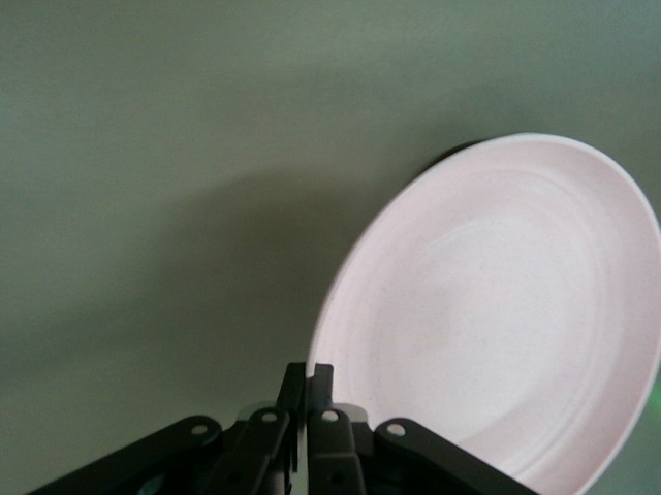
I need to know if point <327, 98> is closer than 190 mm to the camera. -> No.
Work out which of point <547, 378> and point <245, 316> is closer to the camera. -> Point <547, 378>.
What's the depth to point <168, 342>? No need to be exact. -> 299 mm.
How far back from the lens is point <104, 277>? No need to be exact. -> 269 mm.
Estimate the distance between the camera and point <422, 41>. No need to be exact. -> 296 mm.
